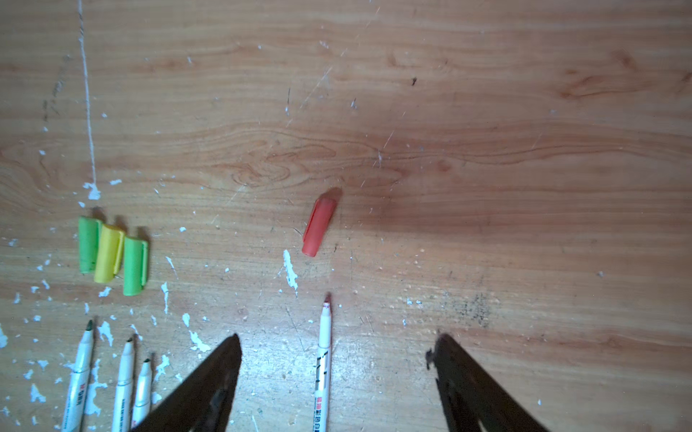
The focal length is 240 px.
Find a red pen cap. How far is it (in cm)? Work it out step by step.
Position in the image: (325, 204)
Edges: (305, 254), (328, 198)
Size in pixels = sqrt((328 - 305)^2 + (254 - 198)^2) = 61 px
Real size ≈ 4.1 cm
Depth = focal length * real size / size in pixels = 240 * 4.1 / 61 = 16.1 cm
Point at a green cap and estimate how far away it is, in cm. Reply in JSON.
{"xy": [90, 225], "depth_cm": 19.0}
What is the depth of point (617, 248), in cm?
16.7
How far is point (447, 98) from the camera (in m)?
0.178
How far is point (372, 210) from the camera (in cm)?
18.1
